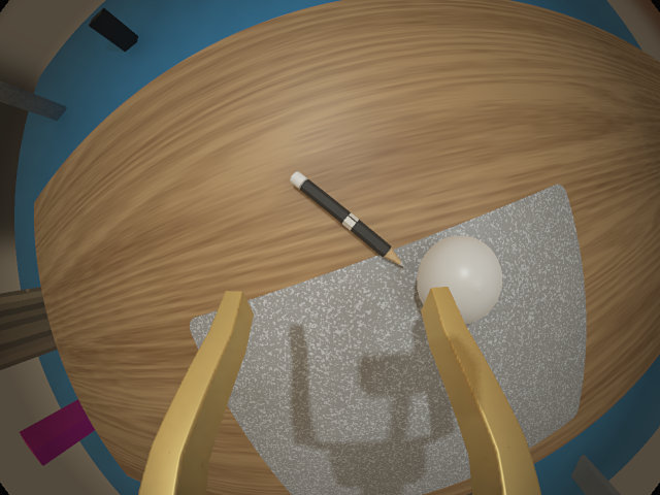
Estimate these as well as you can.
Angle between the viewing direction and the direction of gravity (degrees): 6
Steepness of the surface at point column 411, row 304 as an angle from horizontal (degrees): 0
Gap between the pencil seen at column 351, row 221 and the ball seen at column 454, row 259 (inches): 0.5
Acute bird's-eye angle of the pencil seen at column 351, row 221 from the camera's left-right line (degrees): 39
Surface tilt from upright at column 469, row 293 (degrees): 79
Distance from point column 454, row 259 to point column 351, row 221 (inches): 2.9
